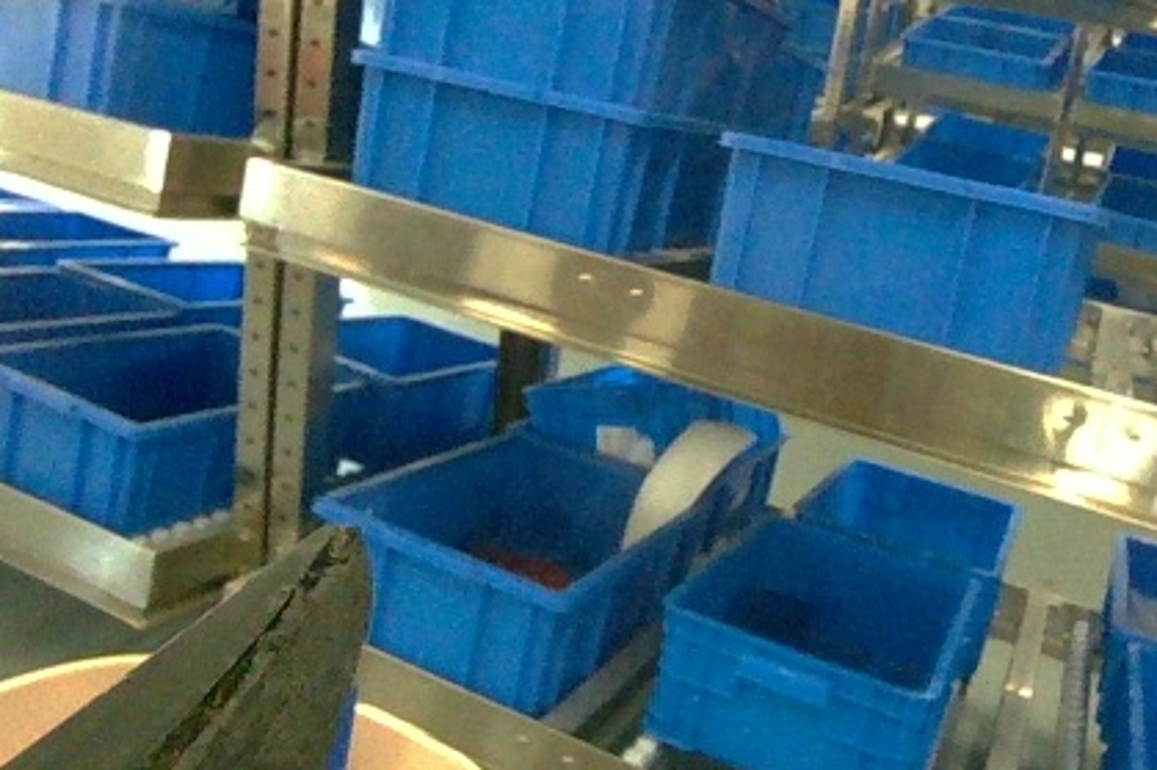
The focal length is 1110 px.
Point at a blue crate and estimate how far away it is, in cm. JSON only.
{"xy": [793, 710], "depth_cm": 127.7}
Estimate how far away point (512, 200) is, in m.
1.19
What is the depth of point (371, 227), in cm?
123.4
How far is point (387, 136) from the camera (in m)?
1.25
